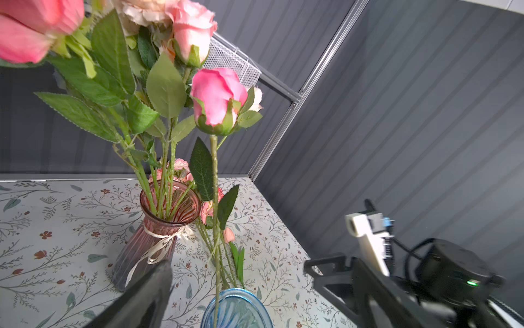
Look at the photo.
To slide the vase at (153, 236) toward the centre of the photo, which side of it should I push, left or right? Answer: Left
Is a small rightward camera yaw a good way to centre the vase at (153, 236)? Answer: No
